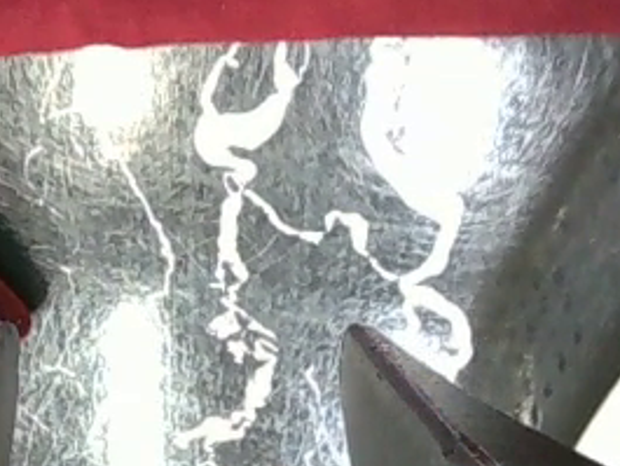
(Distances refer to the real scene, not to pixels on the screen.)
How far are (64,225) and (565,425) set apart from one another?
143mm

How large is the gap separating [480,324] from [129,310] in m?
0.095

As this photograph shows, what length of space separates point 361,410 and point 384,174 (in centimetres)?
9.1

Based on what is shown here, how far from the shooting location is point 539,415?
0.251m

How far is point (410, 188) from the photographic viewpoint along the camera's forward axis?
22.0 centimetres

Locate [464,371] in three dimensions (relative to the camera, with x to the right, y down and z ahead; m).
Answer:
(0.039, 0.036, 0.247)

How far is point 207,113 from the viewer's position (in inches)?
8.55

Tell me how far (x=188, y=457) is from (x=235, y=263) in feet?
0.258

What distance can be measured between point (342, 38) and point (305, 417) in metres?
0.116

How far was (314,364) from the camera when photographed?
254 mm

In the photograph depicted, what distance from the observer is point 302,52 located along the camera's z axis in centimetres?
20.5

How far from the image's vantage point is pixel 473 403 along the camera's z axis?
0.110 metres

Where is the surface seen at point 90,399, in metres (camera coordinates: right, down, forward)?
(-0.068, 0.051, 0.278)

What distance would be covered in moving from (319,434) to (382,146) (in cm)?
9.6

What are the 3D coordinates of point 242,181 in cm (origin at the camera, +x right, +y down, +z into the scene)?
(-1.7, -1.3, 22.6)

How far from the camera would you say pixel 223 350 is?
25.7 cm

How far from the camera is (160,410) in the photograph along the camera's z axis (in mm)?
275

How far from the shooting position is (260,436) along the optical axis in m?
0.274
